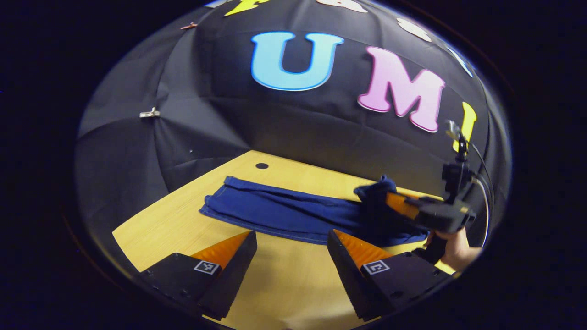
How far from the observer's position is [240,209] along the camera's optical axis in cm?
34.4

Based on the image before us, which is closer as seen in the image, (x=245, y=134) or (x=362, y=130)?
(x=362, y=130)

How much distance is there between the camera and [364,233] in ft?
1.001

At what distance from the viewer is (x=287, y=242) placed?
0.282 metres

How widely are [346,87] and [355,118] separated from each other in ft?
0.422

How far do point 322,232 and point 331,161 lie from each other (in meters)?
0.376

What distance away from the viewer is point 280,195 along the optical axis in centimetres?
42.0

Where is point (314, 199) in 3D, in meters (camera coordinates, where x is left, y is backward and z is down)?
(-0.064, -0.423, 0.107)

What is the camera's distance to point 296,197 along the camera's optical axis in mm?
419

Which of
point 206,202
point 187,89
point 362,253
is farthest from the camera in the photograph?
point 187,89

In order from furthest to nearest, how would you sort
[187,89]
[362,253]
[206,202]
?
1. [187,89]
2. [206,202]
3. [362,253]

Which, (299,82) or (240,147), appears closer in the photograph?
(299,82)

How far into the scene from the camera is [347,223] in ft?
1.099

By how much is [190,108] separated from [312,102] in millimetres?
557

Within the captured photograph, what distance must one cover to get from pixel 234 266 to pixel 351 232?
0.321m

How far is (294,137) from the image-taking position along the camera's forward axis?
593 mm

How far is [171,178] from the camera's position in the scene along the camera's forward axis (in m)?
0.578

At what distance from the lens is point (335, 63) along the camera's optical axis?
13.99 inches

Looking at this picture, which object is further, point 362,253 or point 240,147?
point 240,147

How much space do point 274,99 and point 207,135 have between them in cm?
39.5

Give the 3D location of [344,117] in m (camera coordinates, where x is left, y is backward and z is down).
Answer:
(-0.184, -0.471, -0.204)

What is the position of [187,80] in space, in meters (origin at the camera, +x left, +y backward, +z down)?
(0.481, -0.421, -0.453)

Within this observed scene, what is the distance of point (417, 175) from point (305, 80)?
2.145ft
